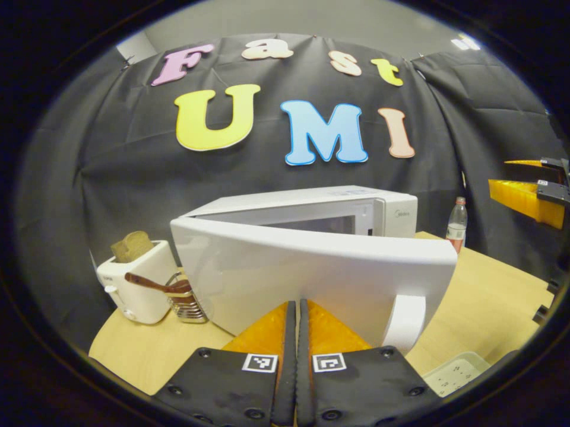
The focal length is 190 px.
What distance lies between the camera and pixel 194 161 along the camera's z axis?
61.6 centimetres

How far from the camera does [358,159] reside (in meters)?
0.740

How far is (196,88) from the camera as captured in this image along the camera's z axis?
0.581 m

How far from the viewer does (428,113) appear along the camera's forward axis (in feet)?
2.523

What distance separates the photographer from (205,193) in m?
0.641

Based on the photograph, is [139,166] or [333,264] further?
[139,166]

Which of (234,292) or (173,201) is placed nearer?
(234,292)

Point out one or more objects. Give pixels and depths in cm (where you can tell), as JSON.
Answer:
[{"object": "white toaster", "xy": [135, 290]}, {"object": "small rack", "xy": [186, 300], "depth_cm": 33.3}, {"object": "handle", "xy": [407, 320], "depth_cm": 7.5}, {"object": "white tray", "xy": [455, 373]}, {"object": "white microwave", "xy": [334, 205], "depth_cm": 28.9}, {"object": "bottle", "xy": [456, 222], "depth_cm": 41.3}]

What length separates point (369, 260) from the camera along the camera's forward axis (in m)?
0.105

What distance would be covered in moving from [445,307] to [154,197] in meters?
0.971

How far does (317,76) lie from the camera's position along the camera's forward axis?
0.673 meters

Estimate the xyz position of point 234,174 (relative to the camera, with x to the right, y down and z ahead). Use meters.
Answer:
(-0.185, -0.160, 0.658)

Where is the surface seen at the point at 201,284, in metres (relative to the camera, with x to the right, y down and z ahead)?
(-0.127, 0.120, 0.246)

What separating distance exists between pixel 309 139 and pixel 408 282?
0.723 m

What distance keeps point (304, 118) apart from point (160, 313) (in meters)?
0.883

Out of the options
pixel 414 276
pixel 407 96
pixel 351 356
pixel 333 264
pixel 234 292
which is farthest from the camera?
pixel 407 96

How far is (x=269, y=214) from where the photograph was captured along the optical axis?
0.911 feet
